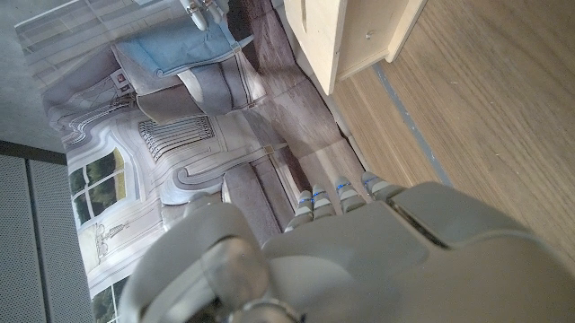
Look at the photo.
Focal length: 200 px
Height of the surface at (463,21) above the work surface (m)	0.00
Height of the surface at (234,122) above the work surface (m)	0.30
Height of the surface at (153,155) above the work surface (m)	0.53
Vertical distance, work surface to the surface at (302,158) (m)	0.16
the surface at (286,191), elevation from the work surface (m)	0.24
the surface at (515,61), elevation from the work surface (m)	0.00
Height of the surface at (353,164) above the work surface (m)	0.04
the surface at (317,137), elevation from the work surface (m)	0.09
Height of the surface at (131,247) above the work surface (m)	0.66
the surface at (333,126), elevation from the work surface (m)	0.04
